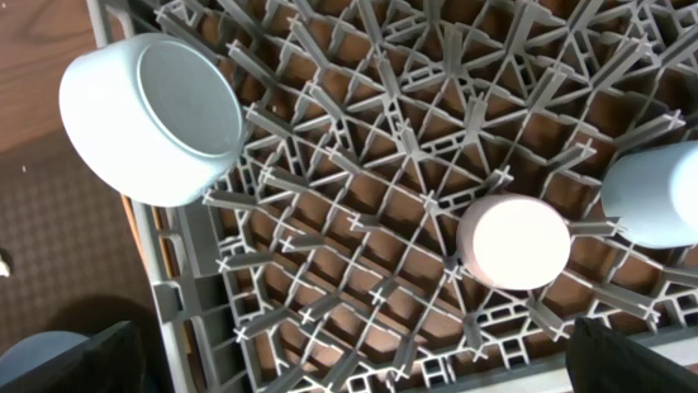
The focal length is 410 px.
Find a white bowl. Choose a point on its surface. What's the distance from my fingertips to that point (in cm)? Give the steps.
Where the fingertips would meet: at (357, 355), depth: about 9.5 cm
White bowl: at (147, 98), depth: about 23.8 cm
Forward = object depth - fingertip depth = 23.8 - 9.5 = 14.3 cm
Right of the fingertips: about -12.2 cm
Down from the fingertips: about -9.6 cm
Straight-line distance = sqrt(forward^2 + right^2 + down^2) = sqrt(14.3^2 + (-12.2)^2 + (-9.6)^2) = 21.1 cm
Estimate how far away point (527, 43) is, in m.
0.348
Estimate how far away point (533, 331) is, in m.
0.333
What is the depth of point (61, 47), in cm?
46.7
